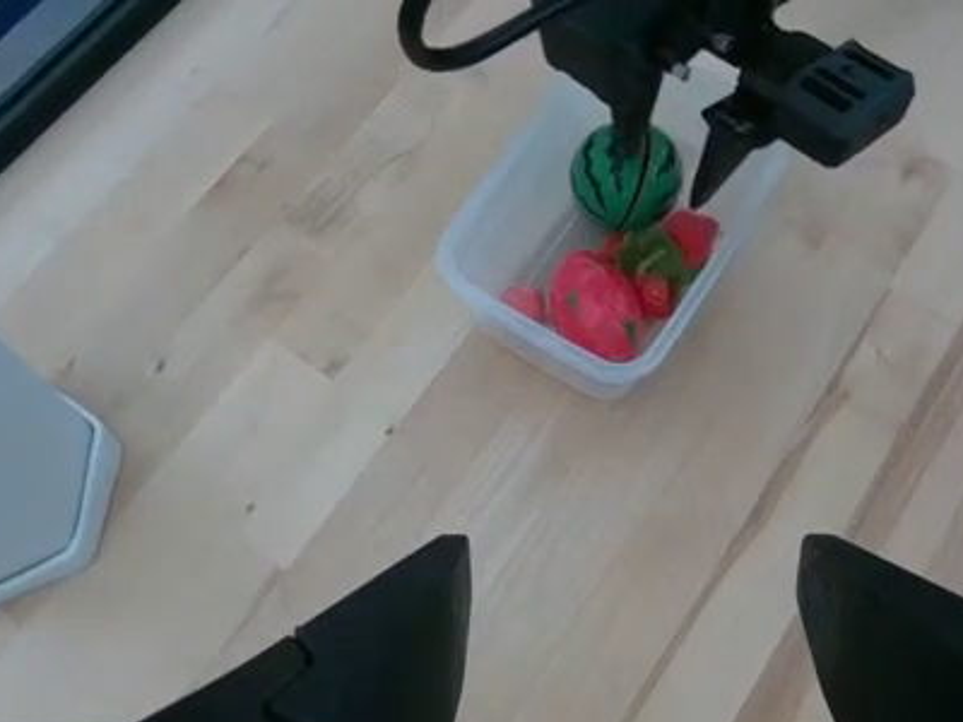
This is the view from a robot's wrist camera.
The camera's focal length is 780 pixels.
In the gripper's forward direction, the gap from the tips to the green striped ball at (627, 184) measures 339 millimetres.
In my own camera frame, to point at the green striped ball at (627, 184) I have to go up.
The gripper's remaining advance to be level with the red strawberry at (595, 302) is 304 millimetres.
